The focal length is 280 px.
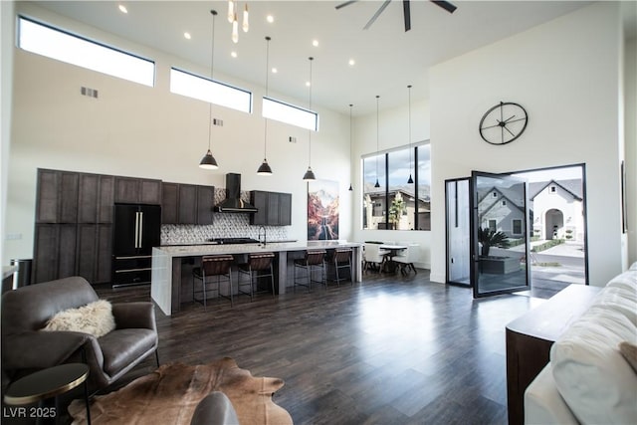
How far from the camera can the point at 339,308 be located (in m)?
4.57

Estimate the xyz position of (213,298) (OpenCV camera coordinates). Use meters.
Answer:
(-1.86, 1.52, 5.02)

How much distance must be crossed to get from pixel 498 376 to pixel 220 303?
155 inches

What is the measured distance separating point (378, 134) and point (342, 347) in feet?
27.2

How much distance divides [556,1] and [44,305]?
781cm

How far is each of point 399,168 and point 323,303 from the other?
246 inches

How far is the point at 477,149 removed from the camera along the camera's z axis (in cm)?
604

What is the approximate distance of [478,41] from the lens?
587cm

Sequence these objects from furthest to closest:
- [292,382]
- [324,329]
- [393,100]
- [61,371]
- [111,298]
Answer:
[393,100]
[111,298]
[324,329]
[292,382]
[61,371]

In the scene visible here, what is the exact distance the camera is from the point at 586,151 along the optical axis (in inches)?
187

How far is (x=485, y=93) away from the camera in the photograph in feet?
19.6

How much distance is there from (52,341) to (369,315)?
11.5ft

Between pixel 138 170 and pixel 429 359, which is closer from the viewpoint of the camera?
pixel 429 359

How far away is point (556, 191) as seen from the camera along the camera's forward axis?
11328 mm

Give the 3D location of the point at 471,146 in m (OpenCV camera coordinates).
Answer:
(3.30, -1.42, 6.12)

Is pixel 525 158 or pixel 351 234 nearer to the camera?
pixel 525 158

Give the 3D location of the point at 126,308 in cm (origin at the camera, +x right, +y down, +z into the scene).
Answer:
(-180, 90, 267)

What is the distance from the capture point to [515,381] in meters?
1.76

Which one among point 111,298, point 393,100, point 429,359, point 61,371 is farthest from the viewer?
point 393,100

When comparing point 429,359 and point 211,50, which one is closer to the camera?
point 429,359

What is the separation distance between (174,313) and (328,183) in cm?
685

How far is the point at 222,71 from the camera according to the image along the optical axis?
7516 millimetres

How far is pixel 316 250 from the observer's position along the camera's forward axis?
5.78m
